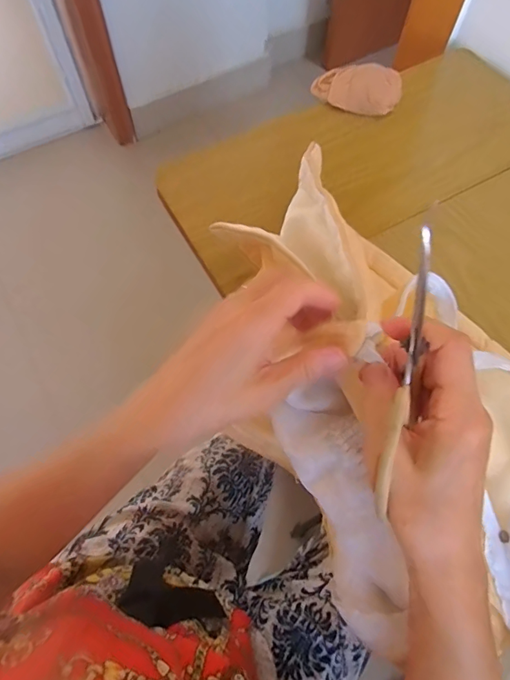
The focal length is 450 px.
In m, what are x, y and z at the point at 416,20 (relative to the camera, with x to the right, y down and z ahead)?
(0.218, -0.431, 0.603)

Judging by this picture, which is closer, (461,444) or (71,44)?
(461,444)

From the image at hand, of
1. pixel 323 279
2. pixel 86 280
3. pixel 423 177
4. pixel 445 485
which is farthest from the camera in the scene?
pixel 86 280

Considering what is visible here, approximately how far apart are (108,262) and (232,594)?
1490 mm

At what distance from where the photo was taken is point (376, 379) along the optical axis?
9.63 inches

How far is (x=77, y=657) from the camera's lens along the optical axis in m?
0.237

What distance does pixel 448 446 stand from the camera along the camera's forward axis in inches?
8.15

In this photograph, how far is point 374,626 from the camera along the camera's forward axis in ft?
0.898

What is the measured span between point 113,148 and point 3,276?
65.2 cm

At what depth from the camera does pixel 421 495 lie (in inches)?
8.19

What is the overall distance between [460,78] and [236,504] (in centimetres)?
59.8

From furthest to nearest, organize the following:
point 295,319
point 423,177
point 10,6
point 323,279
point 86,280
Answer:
point 86,280, point 10,6, point 423,177, point 323,279, point 295,319

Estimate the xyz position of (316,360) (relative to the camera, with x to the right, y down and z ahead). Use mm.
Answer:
(35, 12, 258)

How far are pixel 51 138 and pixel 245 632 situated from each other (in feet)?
5.187

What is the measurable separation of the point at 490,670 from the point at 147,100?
5.260 feet

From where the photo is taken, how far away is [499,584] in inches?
11.13

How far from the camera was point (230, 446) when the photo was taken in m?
0.620

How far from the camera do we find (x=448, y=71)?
531 millimetres

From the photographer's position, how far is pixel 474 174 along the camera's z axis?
451mm

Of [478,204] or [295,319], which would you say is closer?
[295,319]

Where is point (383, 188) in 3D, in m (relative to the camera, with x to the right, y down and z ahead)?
(0.129, -0.152, 0.449)

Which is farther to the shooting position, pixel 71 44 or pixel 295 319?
pixel 71 44

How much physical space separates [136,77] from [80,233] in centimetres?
58.8
